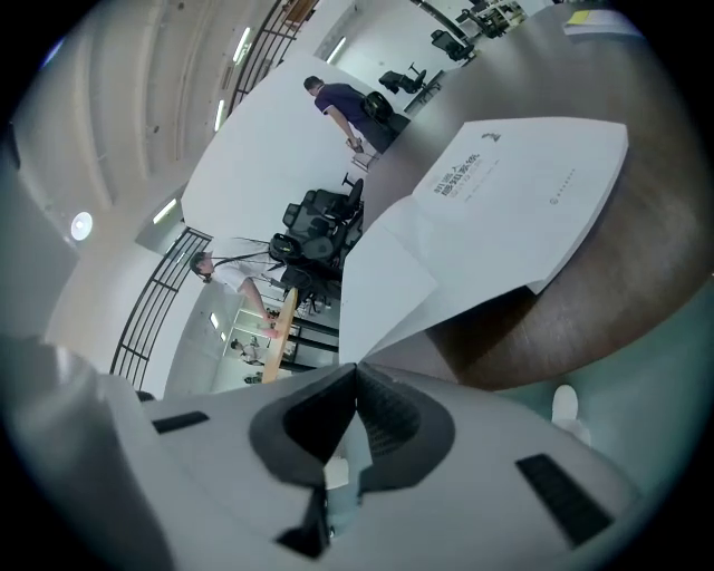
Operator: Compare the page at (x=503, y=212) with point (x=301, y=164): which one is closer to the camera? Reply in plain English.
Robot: Looks like the page at (x=503, y=212).
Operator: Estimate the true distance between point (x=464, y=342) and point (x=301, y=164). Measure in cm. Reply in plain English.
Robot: approx 295 centimetres
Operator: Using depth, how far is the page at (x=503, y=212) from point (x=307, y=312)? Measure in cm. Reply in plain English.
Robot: approx 357 centimetres
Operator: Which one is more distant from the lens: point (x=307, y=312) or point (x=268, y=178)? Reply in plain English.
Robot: Point (x=307, y=312) is more distant.
